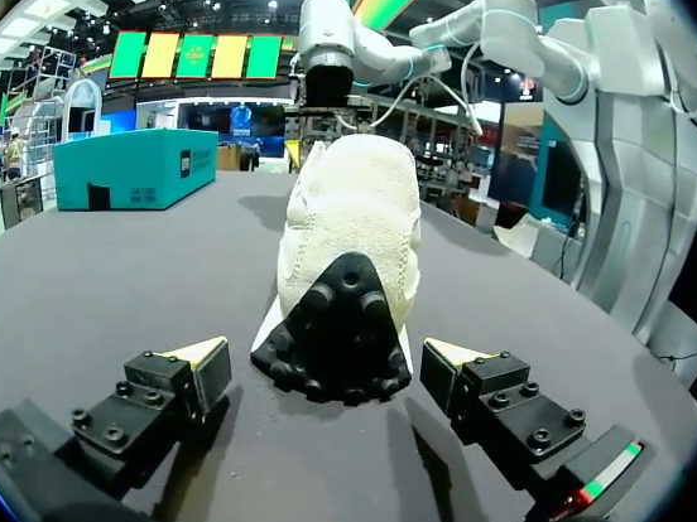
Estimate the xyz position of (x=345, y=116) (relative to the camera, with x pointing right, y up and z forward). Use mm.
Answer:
(-3, 229, 381)

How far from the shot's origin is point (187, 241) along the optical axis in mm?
275

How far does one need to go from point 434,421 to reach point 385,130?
8.873 ft

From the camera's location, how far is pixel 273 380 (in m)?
0.13

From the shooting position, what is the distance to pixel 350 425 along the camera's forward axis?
0.366ft

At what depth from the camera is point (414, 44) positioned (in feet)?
1.94

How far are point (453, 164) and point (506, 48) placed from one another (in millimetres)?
2700

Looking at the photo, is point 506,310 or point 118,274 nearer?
point 118,274

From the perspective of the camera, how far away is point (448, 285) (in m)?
0.27

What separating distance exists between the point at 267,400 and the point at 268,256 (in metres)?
0.18

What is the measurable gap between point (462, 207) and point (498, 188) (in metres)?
1.81

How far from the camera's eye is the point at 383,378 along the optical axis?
0.12 m

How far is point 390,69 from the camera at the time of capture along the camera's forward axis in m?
0.47

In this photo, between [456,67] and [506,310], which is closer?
[506,310]

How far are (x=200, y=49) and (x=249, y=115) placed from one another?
6.801 ft

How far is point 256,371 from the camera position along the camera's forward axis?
13.4cm

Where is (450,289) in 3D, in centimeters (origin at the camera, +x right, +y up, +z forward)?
(10.4, -3.0, 26.1)

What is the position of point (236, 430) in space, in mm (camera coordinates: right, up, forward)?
(-50, -79, 96)

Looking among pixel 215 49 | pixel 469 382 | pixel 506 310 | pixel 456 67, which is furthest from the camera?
pixel 215 49

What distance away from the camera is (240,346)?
0.15 metres

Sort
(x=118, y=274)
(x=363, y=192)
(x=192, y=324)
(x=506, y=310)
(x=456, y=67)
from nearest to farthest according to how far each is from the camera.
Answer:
(x=363, y=192) → (x=192, y=324) → (x=118, y=274) → (x=506, y=310) → (x=456, y=67)

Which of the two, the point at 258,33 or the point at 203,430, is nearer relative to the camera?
the point at 203,430

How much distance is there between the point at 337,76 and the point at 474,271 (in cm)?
31.7
